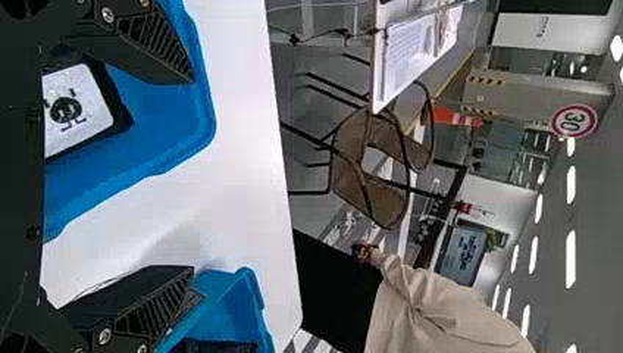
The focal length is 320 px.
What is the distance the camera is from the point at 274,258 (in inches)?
26.18

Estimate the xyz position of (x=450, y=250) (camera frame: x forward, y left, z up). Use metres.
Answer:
(1.752, -0.765, -0.418)

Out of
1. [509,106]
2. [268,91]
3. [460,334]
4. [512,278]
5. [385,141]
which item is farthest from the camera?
[512,278]

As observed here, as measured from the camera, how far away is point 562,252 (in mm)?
5964

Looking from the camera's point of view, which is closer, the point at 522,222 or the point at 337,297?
the point at 337,297

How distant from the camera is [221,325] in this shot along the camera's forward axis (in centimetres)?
56.7

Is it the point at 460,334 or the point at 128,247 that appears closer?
the point at 128,247

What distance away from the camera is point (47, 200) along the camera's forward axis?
24.4cm

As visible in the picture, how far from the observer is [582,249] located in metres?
5.115

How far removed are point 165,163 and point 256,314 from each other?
0.340m

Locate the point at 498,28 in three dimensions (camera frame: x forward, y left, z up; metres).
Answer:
(8.258, -4.899, 3.848)

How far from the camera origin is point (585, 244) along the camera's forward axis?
16.683ft

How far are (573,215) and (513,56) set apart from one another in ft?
15.276

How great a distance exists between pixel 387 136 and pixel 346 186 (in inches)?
22.27

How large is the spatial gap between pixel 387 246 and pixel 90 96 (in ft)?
17.244

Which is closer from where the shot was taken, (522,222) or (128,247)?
(128,247)

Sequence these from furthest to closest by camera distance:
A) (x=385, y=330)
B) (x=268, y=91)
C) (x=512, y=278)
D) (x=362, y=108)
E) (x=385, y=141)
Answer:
(x=512, y=278) > (x=385, y=141) > (x=362, y=108) > (x=385, y=330) > (x=268, y=91)

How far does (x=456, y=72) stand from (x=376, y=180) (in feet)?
17.830

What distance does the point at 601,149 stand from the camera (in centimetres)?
572.2

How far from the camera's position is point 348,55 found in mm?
2244

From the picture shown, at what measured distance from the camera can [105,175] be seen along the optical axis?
0.880ft

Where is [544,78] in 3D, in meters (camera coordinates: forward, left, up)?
(6.809, -5.027, 2.091)

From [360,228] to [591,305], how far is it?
11.342 ft
